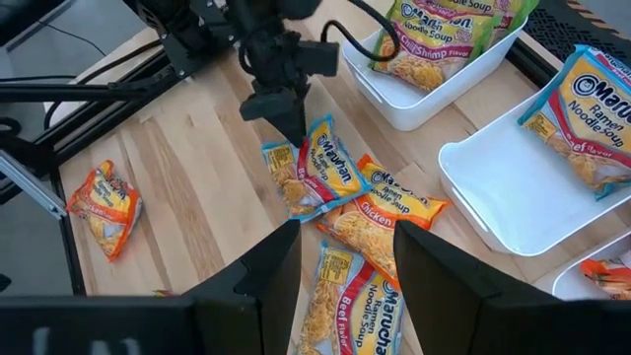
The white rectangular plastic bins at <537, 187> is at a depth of 38 centimetres.
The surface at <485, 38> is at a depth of 38 centimetres.
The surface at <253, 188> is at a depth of 48 centimetres.
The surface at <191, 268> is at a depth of 47 centimetres.
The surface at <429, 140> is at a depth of 44 centimetres.
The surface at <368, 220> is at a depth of 38 centimetres.
